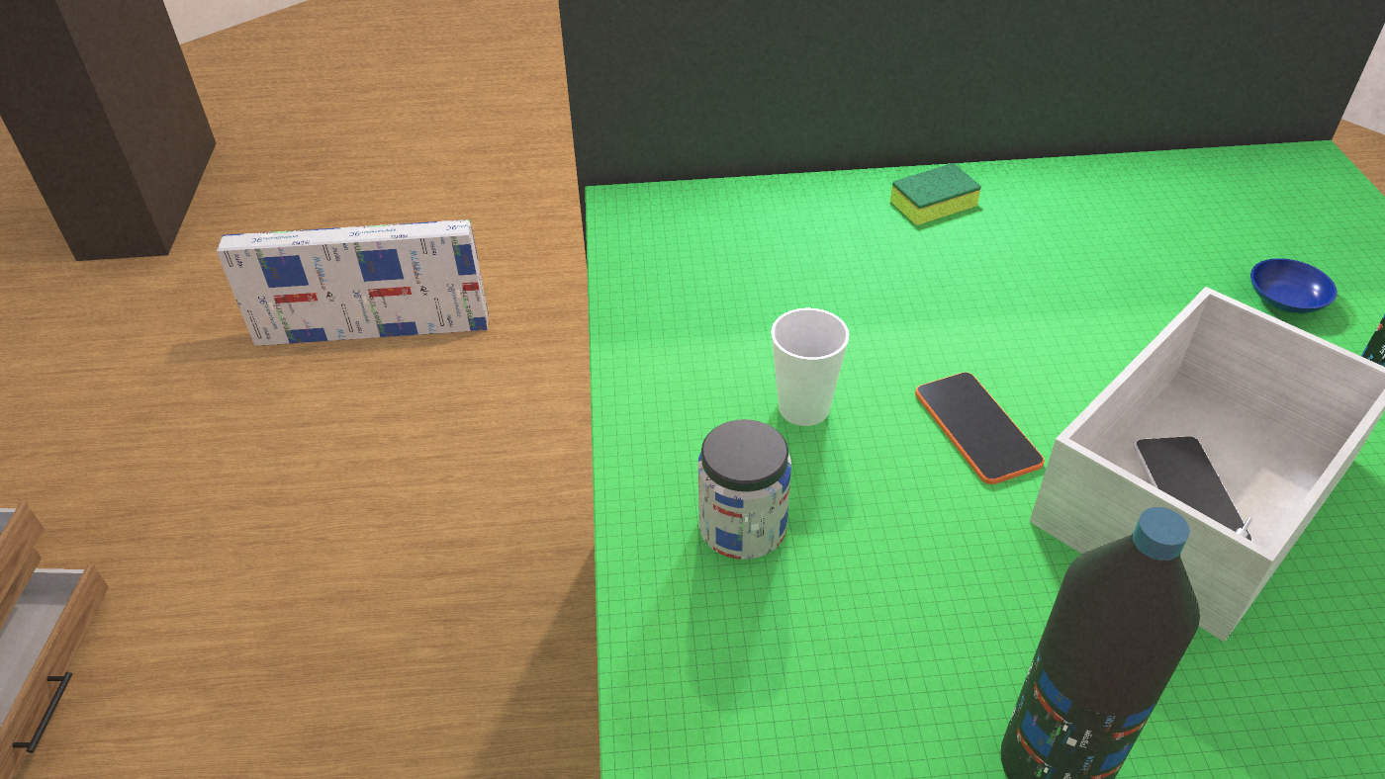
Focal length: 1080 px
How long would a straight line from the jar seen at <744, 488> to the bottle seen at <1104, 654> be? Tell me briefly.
About 0.35 m apart.

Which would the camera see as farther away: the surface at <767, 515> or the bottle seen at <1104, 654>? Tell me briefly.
Farther: the surface at <767, 515>

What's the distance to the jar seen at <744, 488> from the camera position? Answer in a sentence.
The jar seen at <744, 488> sits about 0.97 m away.

